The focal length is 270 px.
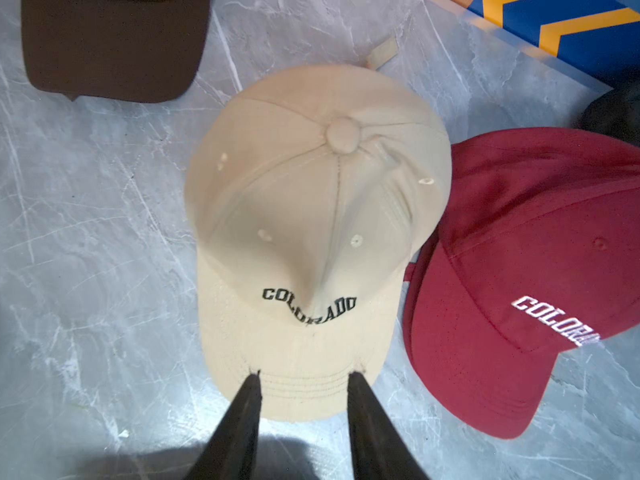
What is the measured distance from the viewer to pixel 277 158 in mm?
129

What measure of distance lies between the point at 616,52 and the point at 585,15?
0.07 meters

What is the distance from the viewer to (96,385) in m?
0.22

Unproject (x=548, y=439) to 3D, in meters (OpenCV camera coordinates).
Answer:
(0.240, 0.197, 0.300)

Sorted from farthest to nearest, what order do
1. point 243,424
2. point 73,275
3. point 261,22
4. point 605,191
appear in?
1. point 261,22
2. point 73,275
3. point 605,191
4. point 243,424

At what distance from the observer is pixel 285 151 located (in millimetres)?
129

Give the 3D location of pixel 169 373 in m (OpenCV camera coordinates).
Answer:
(-0.133, 0.110, 0.233)

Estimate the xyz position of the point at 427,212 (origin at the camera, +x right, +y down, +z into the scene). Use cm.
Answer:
(7.0, -1.7, 18.0)

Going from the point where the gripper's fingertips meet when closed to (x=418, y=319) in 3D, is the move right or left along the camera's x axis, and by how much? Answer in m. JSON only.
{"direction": "right", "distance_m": 0.096}

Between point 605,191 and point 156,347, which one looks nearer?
point 605,191

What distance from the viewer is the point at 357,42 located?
11.52 inches

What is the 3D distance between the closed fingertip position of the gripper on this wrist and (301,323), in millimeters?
122

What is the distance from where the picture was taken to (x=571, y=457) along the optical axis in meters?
0.30

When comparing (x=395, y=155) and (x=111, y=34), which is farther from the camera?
(x=111, y=34)

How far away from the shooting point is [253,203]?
0.446ft

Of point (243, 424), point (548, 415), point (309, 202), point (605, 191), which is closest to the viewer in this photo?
point (243, 424)

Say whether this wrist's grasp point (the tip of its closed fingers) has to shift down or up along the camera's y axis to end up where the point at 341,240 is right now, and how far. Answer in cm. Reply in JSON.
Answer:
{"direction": "up", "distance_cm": 4.9}

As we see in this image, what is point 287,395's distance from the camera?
226mm

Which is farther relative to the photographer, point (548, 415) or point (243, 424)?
point (548, 415)

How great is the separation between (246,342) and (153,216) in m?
0.14

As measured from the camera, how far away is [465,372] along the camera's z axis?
244mm

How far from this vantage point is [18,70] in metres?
0.23

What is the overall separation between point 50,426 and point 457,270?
0.37 m

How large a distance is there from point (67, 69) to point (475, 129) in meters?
0.40

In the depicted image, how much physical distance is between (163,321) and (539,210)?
315mm

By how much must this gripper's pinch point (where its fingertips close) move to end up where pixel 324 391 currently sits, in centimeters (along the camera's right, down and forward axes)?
(0.8, 7.2, 13.7)

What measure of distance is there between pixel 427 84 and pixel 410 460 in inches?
13.26
